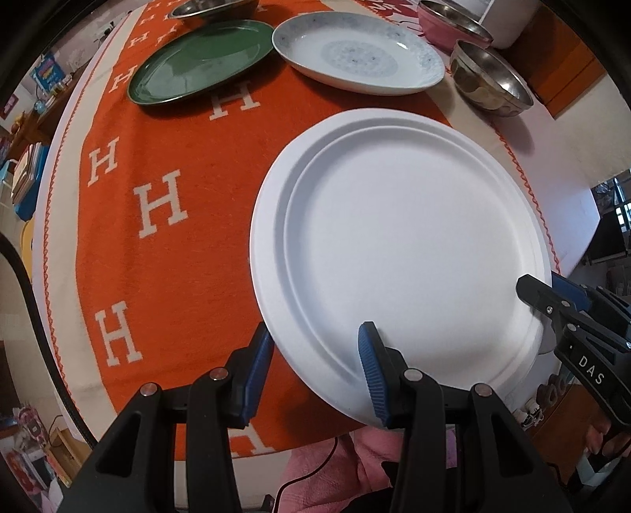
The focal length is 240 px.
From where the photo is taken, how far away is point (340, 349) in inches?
5.03

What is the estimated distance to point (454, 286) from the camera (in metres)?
0.151

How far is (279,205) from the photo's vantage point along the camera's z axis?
0.139 metres

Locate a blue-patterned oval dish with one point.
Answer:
(355,55)

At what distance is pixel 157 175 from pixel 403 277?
20.8 centimetres

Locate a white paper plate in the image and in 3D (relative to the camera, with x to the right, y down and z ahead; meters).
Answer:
(402, 236), at (0.059, -0.021, 0.155)

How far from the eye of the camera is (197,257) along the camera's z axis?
15.6 centimetres

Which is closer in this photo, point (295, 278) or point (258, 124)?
point (295, 278)

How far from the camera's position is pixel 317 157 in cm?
14.6

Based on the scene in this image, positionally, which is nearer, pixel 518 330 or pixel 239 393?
pixel 239 393

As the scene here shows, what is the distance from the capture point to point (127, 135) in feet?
0.554

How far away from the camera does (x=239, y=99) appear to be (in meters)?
0.178

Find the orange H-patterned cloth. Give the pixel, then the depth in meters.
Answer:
[177, 276], 0.154 meters

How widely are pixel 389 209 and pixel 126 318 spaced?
0.702 ft

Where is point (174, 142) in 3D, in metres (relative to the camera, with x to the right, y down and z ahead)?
(-0.124, -0.111, 0.169)

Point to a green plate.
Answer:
(201, 59)

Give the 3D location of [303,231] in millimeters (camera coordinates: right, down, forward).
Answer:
(-6, -22, 146)

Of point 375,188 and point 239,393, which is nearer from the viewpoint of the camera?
point 239,393

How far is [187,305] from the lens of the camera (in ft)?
0.496

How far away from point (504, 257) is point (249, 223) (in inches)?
7.97

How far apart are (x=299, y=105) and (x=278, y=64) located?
0.077 m
